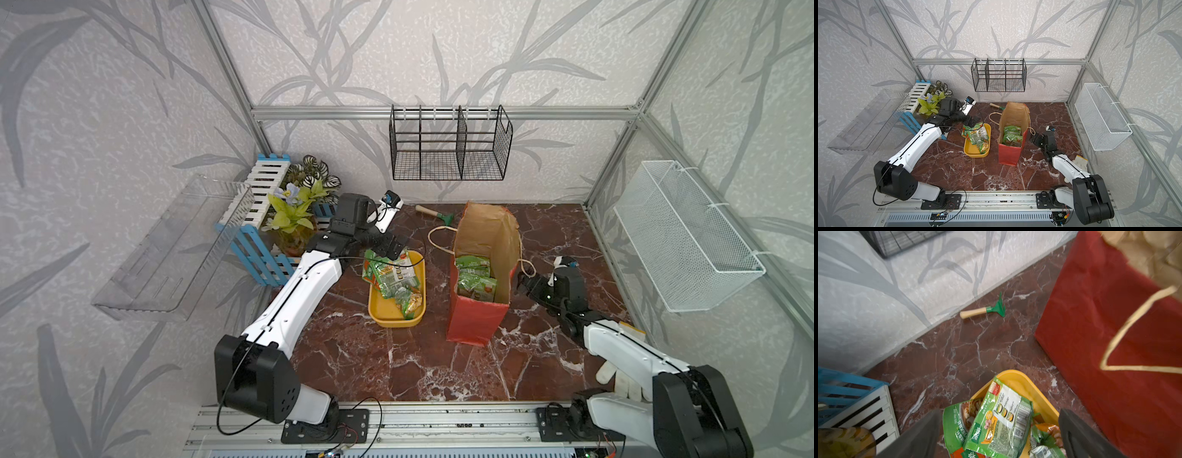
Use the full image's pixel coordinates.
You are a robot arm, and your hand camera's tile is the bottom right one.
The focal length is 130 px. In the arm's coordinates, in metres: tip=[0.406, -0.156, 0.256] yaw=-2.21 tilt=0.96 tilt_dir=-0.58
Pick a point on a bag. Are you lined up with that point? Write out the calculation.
Bag: pixel (1093, 329)
Spot straight below the gripper: (1007, 416)
Gap right in the image ~ 0.129 m
Gap up in the image ~ 0.100 m
Image right, in the arm's axes = (cos(yaw), sin(yaw)) = (cos(-2.21), sin(-2.21)) = (-0.597, -0.803)
Image up, in the arm's axes = (-sin(yaw), cos(yaw)) = (0.803, -0.597)
Move = gap right * image right + gap up * image up = 0.129 * (-0.597, -0.803) + 0.100 * (0.803, -0.597) = (0.003, -0.163) m
Goal = tip + move = (0.406, -0.156) + (0.003, -0.163) = (0.409, -0.319) m
Length of the move = sqrt(0.003**2 + (-0.163)**2) = 0.163 m
Lined up (within 0.02 m)? 0.163 >= 0.02, so no
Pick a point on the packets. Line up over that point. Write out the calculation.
Packets: pixel (995, 427)
Spot straight below the gripper: (1007, 416)
Gap right in the image ~ -0.024 m
Gap up in the image ~ -0.018 m
Image right, in the arm's axes = (cos(yaw), sin(yaw)) = (cos(-2.21), sin(-2.21)) = (-0.597, -0.803)
Image up, in the arm's axes = (-sin(yaw), cos(yaw)) = (0.803, -0.597)
Move = gap right * image right + gap up * image up = -0.024 * (-0.597, -0.803) + (-0.018) * (0.803, -0.597) = (0.000, 0.030) m
Goal = tip + move = (0.406, -0.156) + (0.000, 0.030) = (0.406, -0.126) m
Length of the move = sqrt(0.000**2 + 0.030**2) = 0.030 m
Already lined up (within 0.02 m)? 0.030 >= 0.02, so no
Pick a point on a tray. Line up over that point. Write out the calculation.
Tray: pixel (1017, 378)
Spot straight below the gripper: (1007, 416)
Gap right in the image ~ 0.025 m
Gap up in the image ~ 0.075 m
Image right, in the arm's axes = (cos(yaw), sin(yaw)) = (cos(-2.21), sin(-2.21)) = (-0.597, -0.803)
Image up, in the arm's axes = (-sin(yaw), cos(yaw)) = (0.803, -0.597)
Move = gap right * image right + gap up * image up = 0.025 * (-0.597, -0.803) + 0.075 * (0.803, -0.597) = (0.045, -0.065) m
Goal = tip + move = (0.406, -0.156) + (0.045, -0.065) = (0.451, -0.221) m
Length of the move = sqrt(0.045**2 + (-0.065)**2) = 0.079 m
Already lined up (within 0.02 m)? 0.079 >= 0.02, so no
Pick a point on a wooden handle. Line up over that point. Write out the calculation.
Wooden handle: pixel (983, 310)
Spot straight below the gripper: (1007, 416)
Gap right in the image ~ -0.071 m
Gap up in the image ~ 0.297 m
Image right, in the arm's axes = (cos(yaw), sin(yaw)) = (cos(-2.21), sin(-2.21)) = (-0.597, -0.803)
Image up, in the arm's axes = (-sin(yaw), cos(yaw)) = (0.803, -0.597)
Move = gap right * image right + gap up * image up = -0.071 * (-0.597, -0.803) + 0.297 * (0.803, -0.597) = (0.281, -0.120) m
Goal = tip + move = (0.406, -0.156) + (0.281, -0.120) = (0.687, -0.276) m
Length of the move = sqrt(0.281**2 + (-0.120)**2) = 0.306 m
Already lined up (within 0.02 m)? 0.306 >= 0.02, so no
